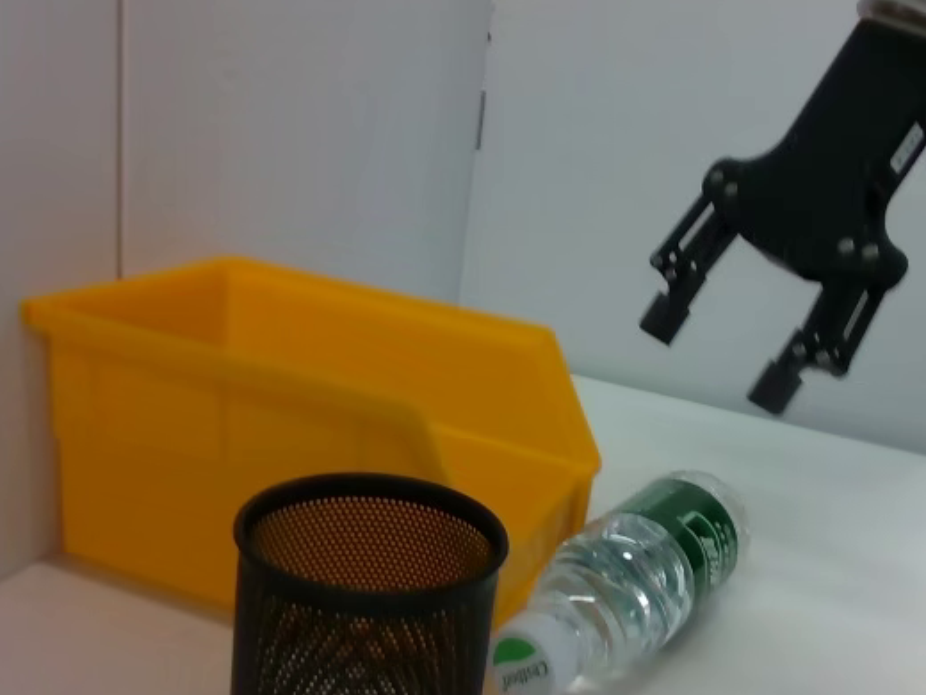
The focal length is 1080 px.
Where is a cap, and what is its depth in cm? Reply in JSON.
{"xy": [533, 663], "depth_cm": 39.7}
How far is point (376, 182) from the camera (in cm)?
71.0
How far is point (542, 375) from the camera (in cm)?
51.7
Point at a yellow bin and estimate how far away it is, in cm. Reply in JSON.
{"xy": [225, 378], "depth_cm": 42.5}
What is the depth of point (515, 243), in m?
0.867
